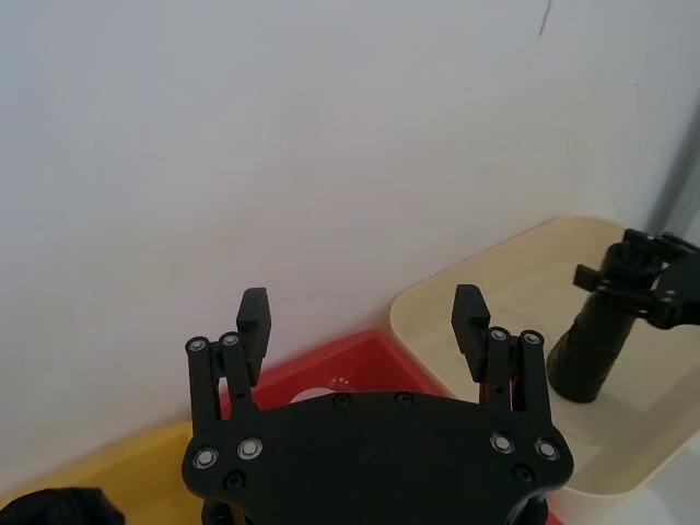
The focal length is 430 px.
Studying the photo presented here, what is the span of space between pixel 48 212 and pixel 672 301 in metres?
0.401

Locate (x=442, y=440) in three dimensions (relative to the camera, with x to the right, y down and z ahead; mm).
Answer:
(22, 42, 102)

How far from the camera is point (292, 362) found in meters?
0.394

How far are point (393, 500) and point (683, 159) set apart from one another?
945 mm

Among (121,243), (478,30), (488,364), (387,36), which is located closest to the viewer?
(488,364)

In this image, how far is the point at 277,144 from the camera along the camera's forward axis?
0.934 feet

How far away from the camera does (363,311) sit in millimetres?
431

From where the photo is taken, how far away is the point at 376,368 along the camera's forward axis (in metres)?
0.425

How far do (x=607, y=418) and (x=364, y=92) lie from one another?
1.224ft

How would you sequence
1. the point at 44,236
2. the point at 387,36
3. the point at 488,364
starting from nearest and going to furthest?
the point at 488,364
the point at 44,236
the point at 387,36

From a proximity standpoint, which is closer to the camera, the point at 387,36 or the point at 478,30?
the point at 387,36

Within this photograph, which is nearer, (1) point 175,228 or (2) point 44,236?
(2) point 44,236

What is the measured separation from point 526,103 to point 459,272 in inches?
7.40

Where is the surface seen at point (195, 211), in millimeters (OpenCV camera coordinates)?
(-98, -34, 274)

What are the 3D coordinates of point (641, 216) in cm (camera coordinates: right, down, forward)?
(54.2, -8.9, 79.0)

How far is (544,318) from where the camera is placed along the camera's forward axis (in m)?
0.545

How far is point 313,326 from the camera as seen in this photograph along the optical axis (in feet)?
1.298

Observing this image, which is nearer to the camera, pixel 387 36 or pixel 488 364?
pixel 488 364

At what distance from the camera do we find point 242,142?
270mm

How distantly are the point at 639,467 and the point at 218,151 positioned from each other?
1.309 feet

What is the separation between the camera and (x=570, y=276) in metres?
0.586

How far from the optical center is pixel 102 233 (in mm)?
247

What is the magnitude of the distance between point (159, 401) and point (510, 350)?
0.283 metres
